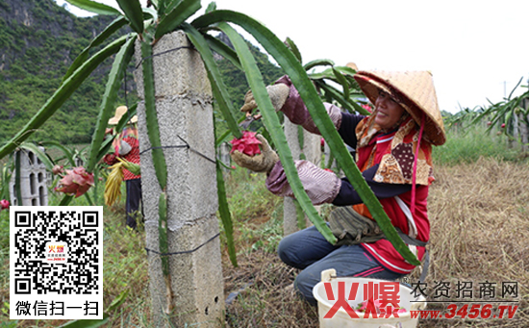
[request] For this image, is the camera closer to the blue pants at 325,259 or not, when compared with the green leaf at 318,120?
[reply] no
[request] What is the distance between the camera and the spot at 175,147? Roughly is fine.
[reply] The distance between the lens and the spot at 175,147 is 1.3 meters.
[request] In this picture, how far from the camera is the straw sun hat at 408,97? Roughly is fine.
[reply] In this image, the depth of the straw sun hat at 408,97 is roughly 1.4 meters.
